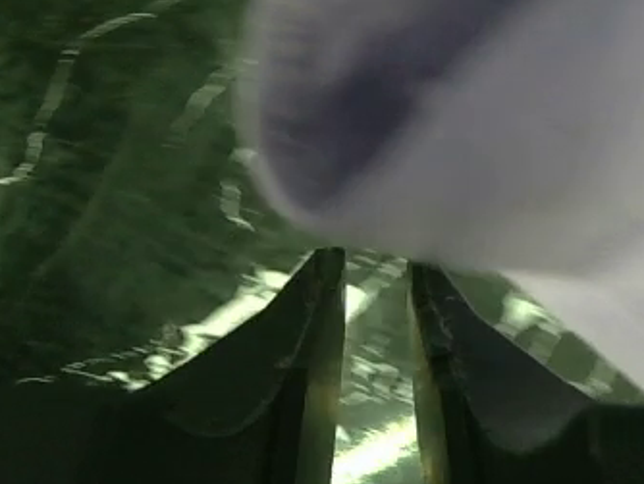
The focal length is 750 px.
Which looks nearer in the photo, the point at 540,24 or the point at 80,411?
the point at 80,411

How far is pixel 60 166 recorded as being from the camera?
0.158 m

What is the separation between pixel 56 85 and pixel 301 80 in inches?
2.02

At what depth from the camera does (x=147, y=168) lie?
156 mm

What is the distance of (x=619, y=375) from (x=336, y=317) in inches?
3.24

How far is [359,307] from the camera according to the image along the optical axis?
17.9 cm

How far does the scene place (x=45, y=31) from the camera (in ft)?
0.446

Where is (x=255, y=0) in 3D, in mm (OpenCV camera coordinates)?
(-11, -41, 127)

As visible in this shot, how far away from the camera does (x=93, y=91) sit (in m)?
0.144

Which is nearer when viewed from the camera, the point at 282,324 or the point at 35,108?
the point at 282,324

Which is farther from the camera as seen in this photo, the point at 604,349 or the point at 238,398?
the point at 604,349

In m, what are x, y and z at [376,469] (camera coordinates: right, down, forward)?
(0.017, 0.067, 0.228)

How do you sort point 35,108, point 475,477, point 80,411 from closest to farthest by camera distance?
point 80,411 → point 475,477 → point 35,108

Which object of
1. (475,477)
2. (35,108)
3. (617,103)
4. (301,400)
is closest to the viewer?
(475,477)

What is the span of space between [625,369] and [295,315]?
0.319 ft

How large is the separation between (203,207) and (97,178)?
0.073 ft

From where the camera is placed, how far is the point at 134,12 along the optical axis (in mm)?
132

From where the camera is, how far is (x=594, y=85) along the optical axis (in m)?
0.116

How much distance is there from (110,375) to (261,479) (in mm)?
146

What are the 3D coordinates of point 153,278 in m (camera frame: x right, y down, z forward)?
(-0.039, 0.008, 0.179)

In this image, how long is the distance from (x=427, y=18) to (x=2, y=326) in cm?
13.7

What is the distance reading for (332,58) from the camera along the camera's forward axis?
0.121 meters

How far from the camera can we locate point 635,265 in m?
0.142
